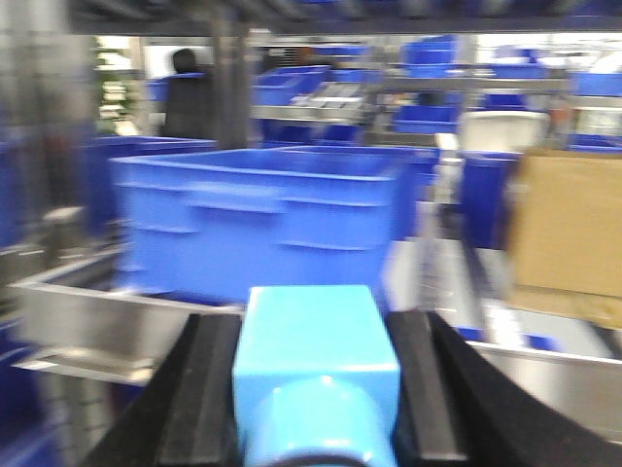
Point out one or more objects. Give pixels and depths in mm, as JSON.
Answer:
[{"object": "brown cardboard box", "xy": [568, 233], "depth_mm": 549}, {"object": "wide blue bin", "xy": [253, 223], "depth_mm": 538}, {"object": "light blue block", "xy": [316, 360], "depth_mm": 91}]

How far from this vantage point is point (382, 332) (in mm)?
101

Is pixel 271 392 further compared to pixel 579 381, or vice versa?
pixel 579 381

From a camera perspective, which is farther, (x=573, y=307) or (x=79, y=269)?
(x=79, y=269)

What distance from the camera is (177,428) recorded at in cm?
7.7

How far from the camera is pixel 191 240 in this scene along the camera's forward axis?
57.2 cm

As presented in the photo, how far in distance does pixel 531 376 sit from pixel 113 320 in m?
0.46

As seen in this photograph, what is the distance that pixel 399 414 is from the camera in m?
0.09

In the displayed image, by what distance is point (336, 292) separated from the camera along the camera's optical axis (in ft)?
0.38

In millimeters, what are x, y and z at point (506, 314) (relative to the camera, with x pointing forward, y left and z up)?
(619, -252, -121)

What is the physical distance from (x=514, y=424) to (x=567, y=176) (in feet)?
1.76

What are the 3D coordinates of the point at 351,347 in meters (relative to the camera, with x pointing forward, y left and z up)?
(0.095, -0.008, -0.025)

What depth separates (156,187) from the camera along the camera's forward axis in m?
0.57

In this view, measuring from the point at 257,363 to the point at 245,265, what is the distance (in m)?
0.47

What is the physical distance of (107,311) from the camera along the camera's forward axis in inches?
21.04

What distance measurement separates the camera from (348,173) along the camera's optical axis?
895 mm

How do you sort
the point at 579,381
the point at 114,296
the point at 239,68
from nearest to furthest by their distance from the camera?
the point at 579,381
the point at 114,296
the point at 239,68
